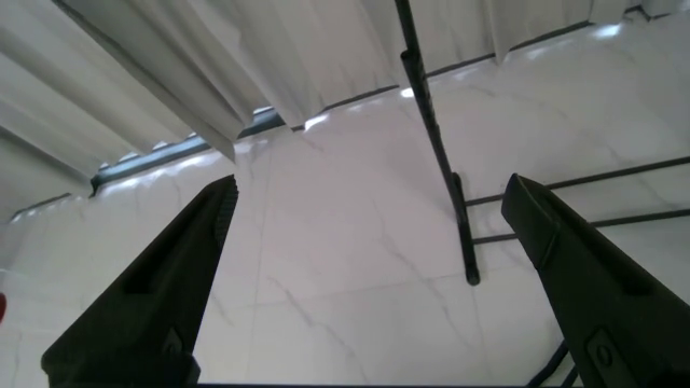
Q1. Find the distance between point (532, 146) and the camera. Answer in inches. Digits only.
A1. 48.7

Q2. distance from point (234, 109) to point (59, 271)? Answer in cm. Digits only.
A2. 134.6

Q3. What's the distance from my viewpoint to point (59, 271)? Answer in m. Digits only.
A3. 1.897

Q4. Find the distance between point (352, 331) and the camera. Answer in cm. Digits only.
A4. 116.1

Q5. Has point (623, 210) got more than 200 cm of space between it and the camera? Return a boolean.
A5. False

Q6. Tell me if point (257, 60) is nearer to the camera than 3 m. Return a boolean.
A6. True

